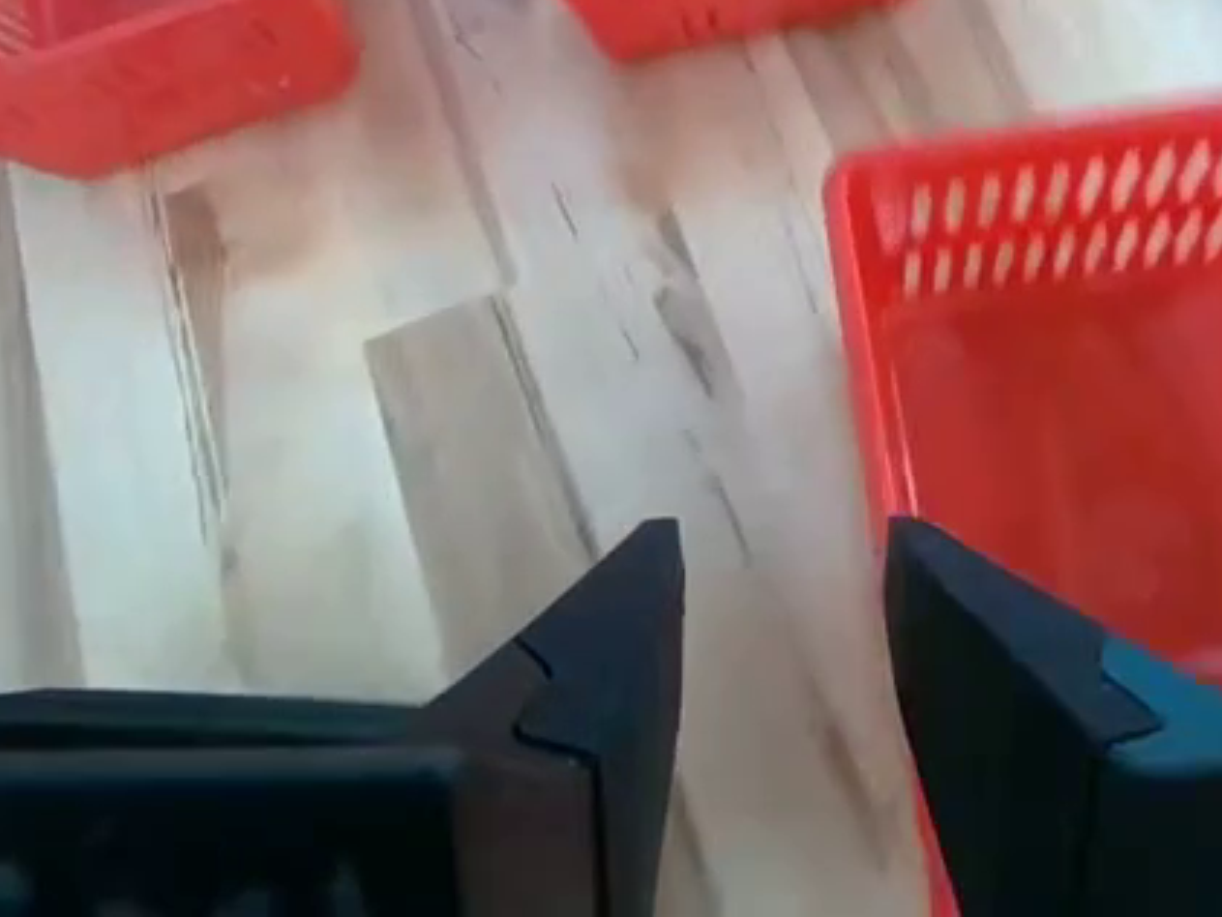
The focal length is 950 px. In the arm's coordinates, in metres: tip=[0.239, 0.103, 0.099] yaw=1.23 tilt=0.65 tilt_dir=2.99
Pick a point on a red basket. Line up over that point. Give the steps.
Red basket: pixel (193, 42)
Where the gripper would land: (812, 610)
Offset right in the image ~ -0.142 m
Offset up in the image ~ 0.132 m
Image right, in the arm's axes = (cos(yaw), sin(yaw)) = (cos(1.23), sin(1.23)) = (0.334, 0.942)
Image up, in the arm's axes = (-sin(yaw), cos(yaw)) = (-0.942, 0.334)
Move = offset right * image right + offset up * image up = -0.142 * (0.334, 0.942) + 0.132 * (-0.942, 0.334) = (-0.172, -0.090) m
Goal = tip + move = (0.239, 0.103) + (-0.172, -0.090) = (0.067, 0.013) m
Length of the move = sqrt((-0.172)**2 + (-0.090)**2) = 0.194 m
Already lined up (within 0.02 m)? 0.194 >= 0.02, so no
